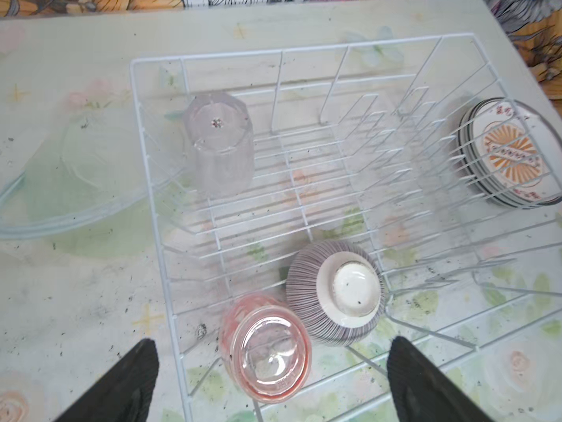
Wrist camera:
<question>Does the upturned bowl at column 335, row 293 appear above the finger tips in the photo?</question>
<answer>yes</answer>
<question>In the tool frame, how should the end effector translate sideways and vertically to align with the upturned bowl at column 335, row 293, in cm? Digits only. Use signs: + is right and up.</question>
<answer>(6, -10)</answer>
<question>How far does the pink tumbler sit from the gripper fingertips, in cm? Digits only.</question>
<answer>12</answer>
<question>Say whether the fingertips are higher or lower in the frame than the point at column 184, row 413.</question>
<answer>higher</answer>
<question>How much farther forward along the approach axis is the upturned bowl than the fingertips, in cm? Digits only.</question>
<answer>13</answer>
